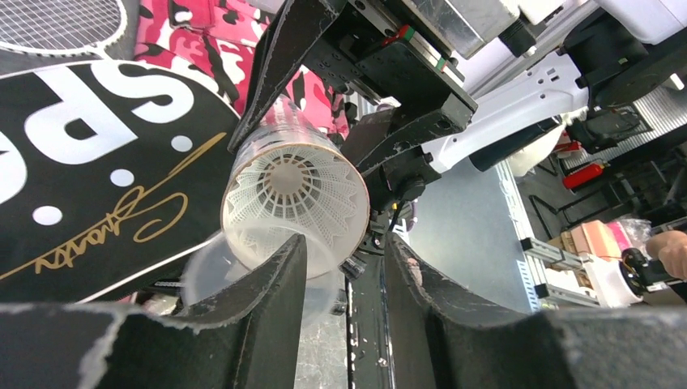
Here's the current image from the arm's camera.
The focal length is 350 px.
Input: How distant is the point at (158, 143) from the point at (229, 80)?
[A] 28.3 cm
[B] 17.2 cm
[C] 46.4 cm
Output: [B]
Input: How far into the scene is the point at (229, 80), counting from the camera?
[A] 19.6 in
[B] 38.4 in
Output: [A]
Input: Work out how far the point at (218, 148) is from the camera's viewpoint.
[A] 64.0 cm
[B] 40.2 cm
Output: [B]
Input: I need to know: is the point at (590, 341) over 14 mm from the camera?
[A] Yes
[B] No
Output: [A]
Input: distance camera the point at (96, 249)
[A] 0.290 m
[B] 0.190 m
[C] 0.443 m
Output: [A]
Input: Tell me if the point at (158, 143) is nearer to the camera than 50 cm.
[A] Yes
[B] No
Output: [A]
